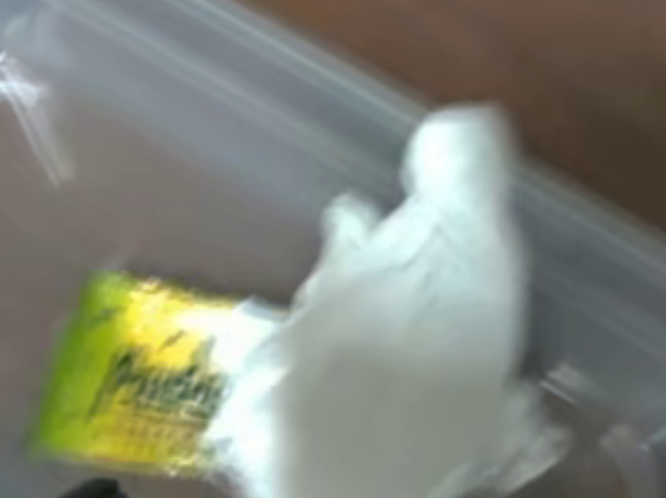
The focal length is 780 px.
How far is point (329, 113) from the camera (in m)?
0.215
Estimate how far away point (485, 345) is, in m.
0.208
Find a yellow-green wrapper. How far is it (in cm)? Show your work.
Pixel: (132, 393)
Edges: (115, 465), (160, 281)
Apparent span = sqrt((160 - 115)^2 + (465 - 281)^2) = 189 px
Real span: about 6.1 cm
Distance from the camera = focal length * real span / apparent span = 780 * 6.1 / 189 = 25.2 cm
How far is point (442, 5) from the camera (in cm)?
32.9
